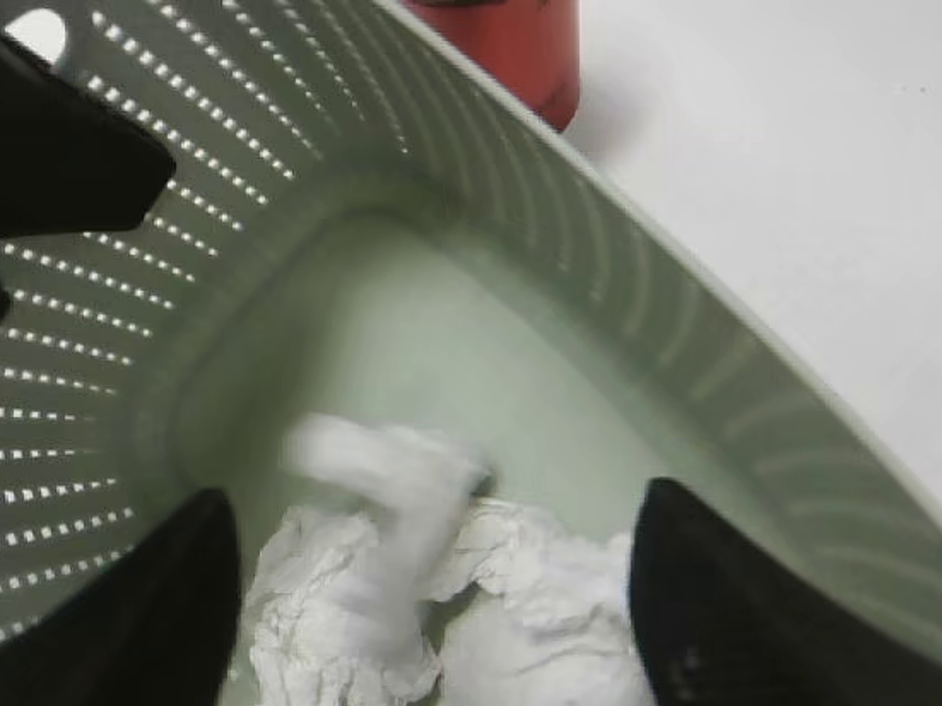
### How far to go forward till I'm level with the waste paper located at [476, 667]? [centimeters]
8.3 cm

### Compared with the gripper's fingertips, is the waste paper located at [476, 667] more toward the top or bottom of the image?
bottom

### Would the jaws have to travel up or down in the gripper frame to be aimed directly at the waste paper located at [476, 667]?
down

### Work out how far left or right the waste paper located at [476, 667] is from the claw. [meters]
right: 0.012 m

